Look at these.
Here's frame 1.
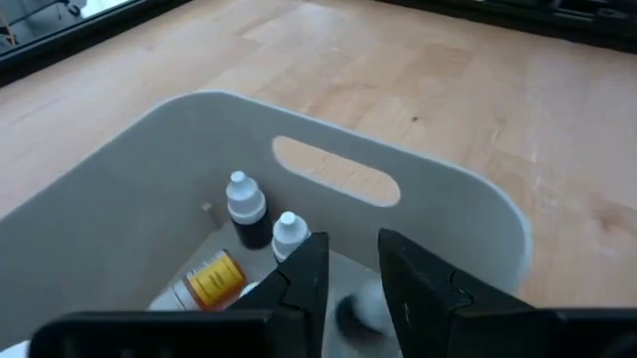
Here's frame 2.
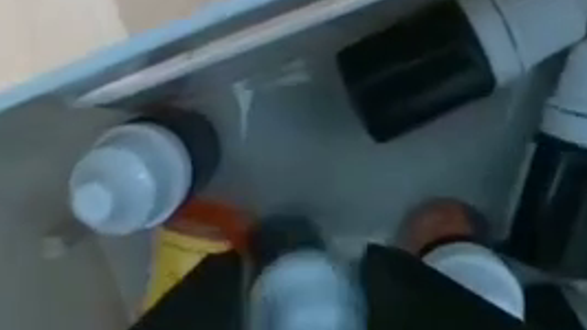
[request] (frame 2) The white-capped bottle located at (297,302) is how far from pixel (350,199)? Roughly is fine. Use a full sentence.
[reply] As the crow flies, pixel (350,199) to the white-capped bottle located at (297,302) is 47 mm.
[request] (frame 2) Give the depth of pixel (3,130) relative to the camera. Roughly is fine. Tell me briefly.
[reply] The depth at pixel (3,130) is 79 mm.
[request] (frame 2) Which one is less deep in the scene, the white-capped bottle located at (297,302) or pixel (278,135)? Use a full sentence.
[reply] The white-capped bottle located at (297,302) and pixel (278,135) differ in depth, and the closer of them is the white-capped bottle located at (297,302).
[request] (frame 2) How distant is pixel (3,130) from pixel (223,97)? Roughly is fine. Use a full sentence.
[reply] Measured point to point, pixel (223,97) and pixel (3,130) are 67 mm apart.
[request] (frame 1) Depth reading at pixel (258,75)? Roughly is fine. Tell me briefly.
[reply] The range from the camera to pixel (258,75) is 289 mm.
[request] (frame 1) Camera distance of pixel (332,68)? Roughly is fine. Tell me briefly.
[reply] Measured from the camera, pixel (332,68) is 291 mm away.
